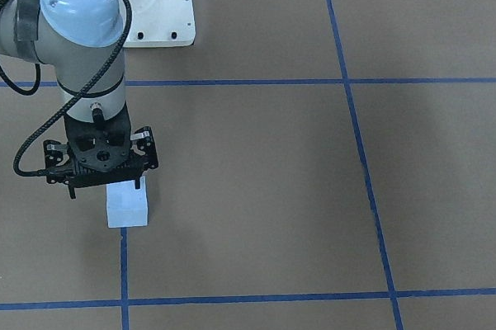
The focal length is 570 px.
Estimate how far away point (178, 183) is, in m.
0.917
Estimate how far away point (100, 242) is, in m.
0.874
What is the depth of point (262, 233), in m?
0.889
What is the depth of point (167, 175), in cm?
92.4
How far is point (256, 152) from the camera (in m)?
0.959
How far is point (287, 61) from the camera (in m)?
1.035
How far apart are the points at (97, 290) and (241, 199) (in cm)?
27.3
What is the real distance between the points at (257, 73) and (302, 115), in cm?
11.3
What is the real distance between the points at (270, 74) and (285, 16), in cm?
14.3
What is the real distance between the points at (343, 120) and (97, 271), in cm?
49.8
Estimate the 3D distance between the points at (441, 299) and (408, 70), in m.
0.441
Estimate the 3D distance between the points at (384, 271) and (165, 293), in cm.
34.1
